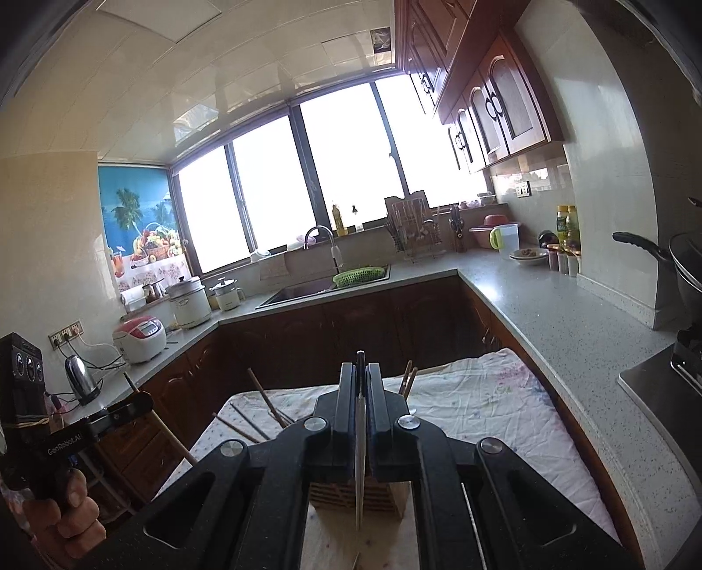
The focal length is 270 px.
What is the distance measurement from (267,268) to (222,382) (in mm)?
873

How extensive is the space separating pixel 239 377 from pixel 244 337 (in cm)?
28.4

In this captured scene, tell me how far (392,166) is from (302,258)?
925mm

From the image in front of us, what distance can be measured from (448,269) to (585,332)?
0.822m

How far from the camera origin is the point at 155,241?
1725 mm

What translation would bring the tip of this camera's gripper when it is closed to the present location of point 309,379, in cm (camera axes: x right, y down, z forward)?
(-26.4, 40.4, 132.6)

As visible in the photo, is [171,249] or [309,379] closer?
[309,379]

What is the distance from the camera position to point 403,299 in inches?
49.81

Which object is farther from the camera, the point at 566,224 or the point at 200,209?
the point at 200,209

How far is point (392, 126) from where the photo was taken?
1657 mm

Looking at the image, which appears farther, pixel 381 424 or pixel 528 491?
pixel 381 424

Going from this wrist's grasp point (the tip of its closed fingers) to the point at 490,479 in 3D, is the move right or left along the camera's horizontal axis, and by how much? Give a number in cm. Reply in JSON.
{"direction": "right", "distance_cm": 3.2}

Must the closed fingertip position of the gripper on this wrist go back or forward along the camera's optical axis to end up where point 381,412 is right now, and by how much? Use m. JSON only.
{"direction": "back", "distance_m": 0.047}

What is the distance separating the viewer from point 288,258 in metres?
1.823

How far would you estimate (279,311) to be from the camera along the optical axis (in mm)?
1376

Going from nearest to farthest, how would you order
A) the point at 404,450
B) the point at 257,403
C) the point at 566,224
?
the point at 404,450
the point at 257,403
the point at 566,224

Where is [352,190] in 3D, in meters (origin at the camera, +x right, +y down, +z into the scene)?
(-0.032, -0.798, 1.851)

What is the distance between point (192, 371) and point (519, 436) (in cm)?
138.4

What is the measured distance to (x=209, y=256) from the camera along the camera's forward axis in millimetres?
2141

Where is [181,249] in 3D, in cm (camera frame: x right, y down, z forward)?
(-155.5, -45.4, 200.7)

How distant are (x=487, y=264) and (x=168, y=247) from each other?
232.9cm

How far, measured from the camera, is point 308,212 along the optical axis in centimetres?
197.4

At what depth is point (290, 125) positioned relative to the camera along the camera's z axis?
68.05 inches

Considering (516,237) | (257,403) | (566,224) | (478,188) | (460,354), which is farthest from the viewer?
(478,188)

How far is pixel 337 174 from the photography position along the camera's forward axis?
6.001 feet

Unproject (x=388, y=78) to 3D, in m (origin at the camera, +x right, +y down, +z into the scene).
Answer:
(0.243, -1.679, 1.523)

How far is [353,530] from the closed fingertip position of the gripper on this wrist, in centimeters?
29.8
